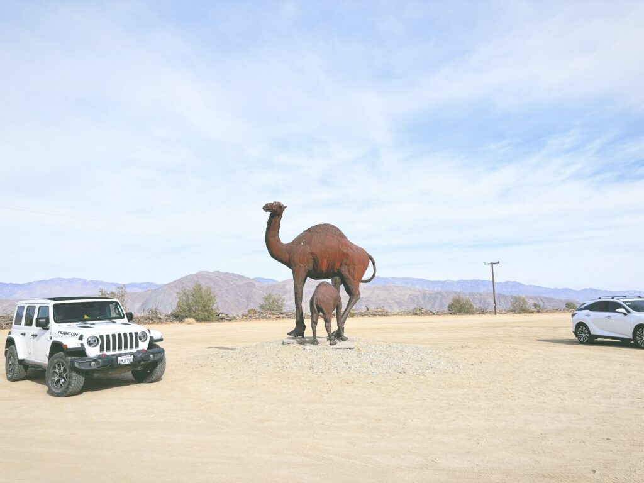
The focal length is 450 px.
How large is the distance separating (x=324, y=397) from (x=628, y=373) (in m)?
8.22

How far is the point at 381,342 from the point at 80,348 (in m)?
9.58

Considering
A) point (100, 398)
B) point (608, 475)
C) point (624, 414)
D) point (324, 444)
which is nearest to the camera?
point (608, 475)

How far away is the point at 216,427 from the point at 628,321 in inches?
642

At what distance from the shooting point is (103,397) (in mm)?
9664

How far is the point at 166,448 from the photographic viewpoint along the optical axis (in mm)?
6309

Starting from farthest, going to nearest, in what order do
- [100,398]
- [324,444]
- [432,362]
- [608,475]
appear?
[432,362] > [100,398] > [324,444] > [608,475]

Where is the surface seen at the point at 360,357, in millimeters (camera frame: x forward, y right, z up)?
(12656, 1071, -3267)

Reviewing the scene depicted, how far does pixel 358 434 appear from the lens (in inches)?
269

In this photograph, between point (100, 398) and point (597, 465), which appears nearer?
point (597, 465)

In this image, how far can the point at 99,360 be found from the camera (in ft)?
31.4

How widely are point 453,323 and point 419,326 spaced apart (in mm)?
4270

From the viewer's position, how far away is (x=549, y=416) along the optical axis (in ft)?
25.4

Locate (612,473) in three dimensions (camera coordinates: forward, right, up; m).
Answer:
(5.29, 3.42, -2.73)

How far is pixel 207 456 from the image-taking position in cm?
594

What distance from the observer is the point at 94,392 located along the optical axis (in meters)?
10.2

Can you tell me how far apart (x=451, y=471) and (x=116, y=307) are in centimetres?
981

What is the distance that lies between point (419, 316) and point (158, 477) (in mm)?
41773

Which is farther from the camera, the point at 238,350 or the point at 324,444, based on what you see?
the point at 238,350

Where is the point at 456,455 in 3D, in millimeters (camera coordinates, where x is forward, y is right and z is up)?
(5949, 1785, -2825)

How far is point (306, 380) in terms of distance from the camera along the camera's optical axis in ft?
35.6

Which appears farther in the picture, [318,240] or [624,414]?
[318,240]

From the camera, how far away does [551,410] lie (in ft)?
26.8
